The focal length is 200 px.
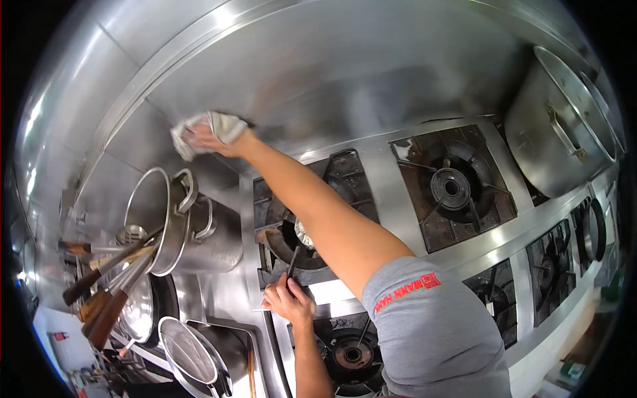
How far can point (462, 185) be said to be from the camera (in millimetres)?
481

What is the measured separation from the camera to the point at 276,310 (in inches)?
15.68

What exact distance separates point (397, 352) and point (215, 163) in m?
0.678

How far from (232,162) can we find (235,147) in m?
0.207

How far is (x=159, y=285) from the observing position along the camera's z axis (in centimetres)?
50.4

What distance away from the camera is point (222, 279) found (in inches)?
22.79

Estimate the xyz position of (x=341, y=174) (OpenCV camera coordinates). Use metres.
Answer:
(0.047, -0.075, 0.508)

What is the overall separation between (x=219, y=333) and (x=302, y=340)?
328mm

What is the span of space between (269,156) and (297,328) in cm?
36.4

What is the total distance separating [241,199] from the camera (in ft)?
1.865

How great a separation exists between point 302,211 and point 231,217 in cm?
36.0

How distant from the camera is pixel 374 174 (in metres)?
0.490

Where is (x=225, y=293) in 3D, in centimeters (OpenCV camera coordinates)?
(-31.1, 28.7, 55.5)

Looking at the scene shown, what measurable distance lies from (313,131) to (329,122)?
0.173 ft

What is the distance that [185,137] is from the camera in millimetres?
368

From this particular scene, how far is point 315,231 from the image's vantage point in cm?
27.2

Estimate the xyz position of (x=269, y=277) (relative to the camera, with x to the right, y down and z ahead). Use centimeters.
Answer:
(-12.3, 17.1, 43.9)

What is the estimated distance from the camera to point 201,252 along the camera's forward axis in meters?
0.420
